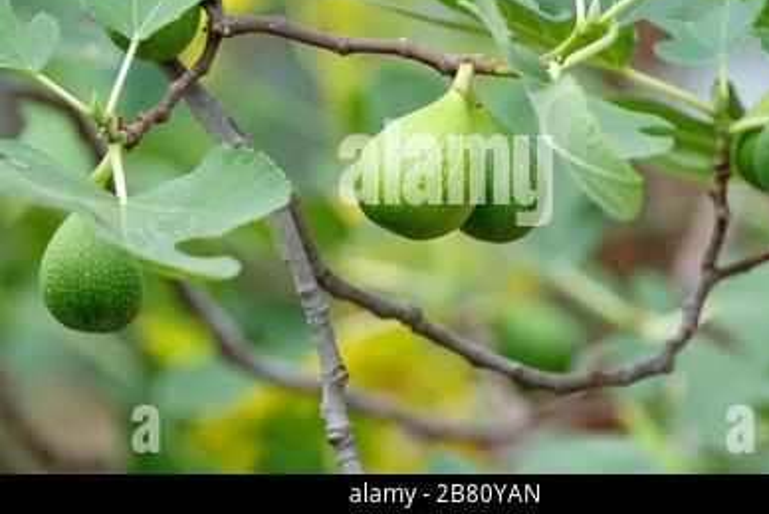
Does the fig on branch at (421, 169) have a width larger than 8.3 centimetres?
no
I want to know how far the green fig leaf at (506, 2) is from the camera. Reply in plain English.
Looks like 79.1 centimetres.
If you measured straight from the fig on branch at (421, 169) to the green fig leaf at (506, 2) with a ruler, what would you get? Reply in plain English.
It comes to 14.0 centimetres.
